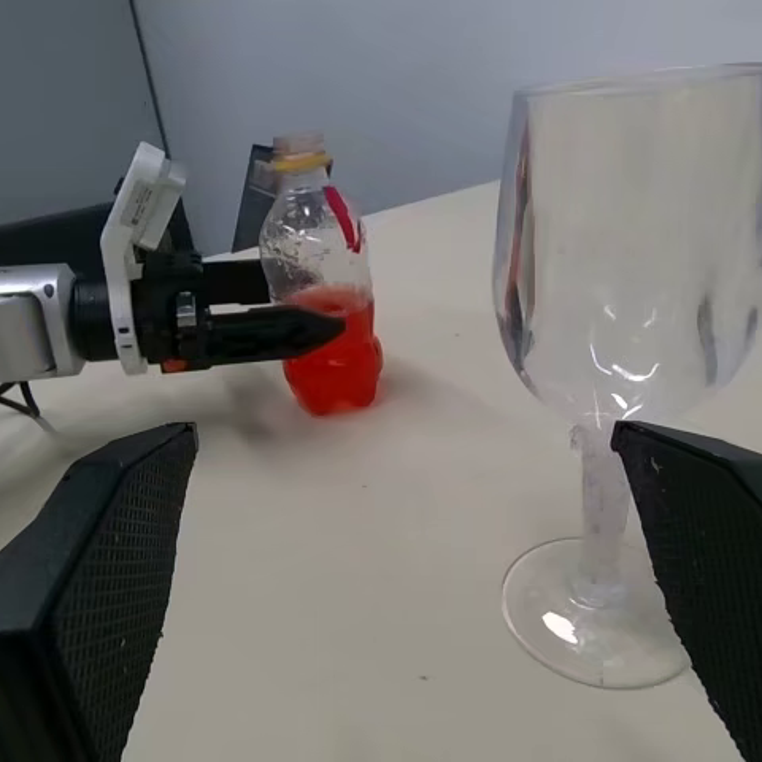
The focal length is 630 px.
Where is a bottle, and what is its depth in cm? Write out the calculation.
Position in the image: (315, 265)
Endpoints: (297, 137), (336, 412)
Span in pixels = √((336 − 297)² + (412 − 137)²) = 278 px
Physical span ≈ 15.3 cm
Distance from the camera = focal length × physical span ÷ span in pixels = 630 × 15.3 ÷ 278 = 34.7 cm
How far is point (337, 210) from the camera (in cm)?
32.4
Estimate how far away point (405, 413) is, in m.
0.362
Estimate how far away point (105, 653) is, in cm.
6.7
